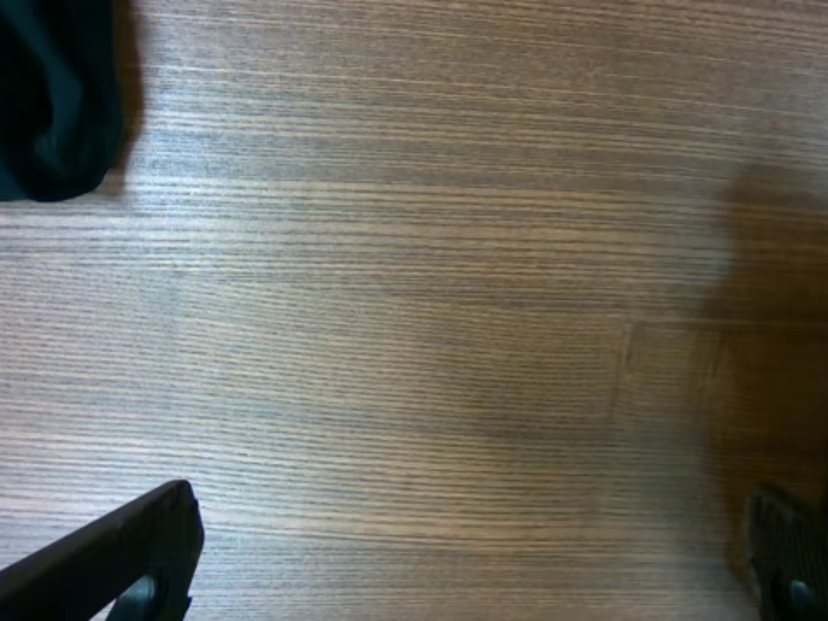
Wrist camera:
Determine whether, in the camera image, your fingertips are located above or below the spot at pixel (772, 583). Above.
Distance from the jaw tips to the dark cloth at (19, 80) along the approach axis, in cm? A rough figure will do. About 10 cm.
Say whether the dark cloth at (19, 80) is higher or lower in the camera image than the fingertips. Higher.
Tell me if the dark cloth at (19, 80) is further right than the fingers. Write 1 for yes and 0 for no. 0
